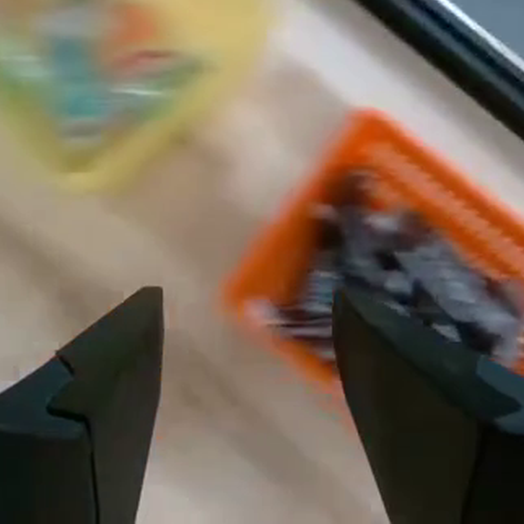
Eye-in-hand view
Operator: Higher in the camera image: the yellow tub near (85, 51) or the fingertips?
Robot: The yellow tub near (85, 51)
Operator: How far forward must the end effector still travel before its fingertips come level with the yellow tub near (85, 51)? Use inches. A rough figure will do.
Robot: Approx. 8 inches
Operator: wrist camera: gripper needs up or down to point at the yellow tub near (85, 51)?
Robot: Up
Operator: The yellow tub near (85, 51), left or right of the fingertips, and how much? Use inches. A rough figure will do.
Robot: 3 inches to the left
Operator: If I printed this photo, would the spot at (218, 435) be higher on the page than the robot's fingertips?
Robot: No
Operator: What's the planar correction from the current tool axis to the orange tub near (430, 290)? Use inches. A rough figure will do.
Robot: 4 inches to the right, 2 inches down
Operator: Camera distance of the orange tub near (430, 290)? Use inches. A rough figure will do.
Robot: Approx. 10 inches
